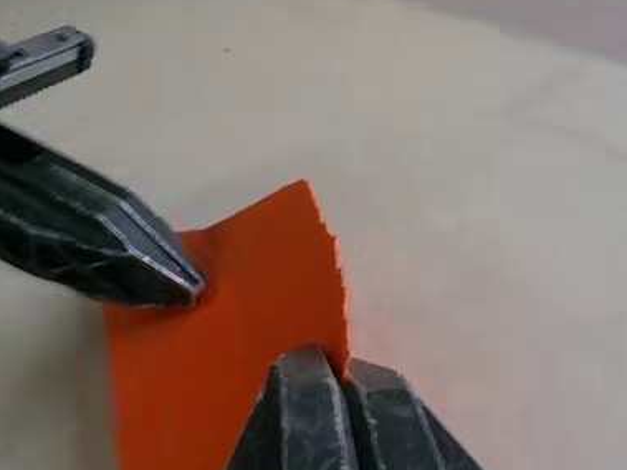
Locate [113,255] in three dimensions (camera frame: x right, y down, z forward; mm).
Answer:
(-48, 5, 154)

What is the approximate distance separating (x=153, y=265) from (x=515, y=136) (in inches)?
5.94

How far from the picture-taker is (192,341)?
153 millimetres

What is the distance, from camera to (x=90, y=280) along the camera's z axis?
6.35 inches

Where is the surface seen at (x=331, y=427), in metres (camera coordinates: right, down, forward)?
(0.002, 0.021, 0.071)

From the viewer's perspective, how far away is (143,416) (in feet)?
0.48

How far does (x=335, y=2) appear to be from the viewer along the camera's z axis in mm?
366

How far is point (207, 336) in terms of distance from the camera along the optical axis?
0.497 feet

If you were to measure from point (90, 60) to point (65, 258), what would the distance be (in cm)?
7.3

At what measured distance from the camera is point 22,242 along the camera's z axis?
15.2 centimetres

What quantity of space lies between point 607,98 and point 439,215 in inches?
3.62

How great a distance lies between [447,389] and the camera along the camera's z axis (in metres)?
0.17

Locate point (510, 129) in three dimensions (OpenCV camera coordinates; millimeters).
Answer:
(74, -39, 250)

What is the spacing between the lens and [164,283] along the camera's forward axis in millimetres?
160

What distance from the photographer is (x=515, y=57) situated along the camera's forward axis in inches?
11.45
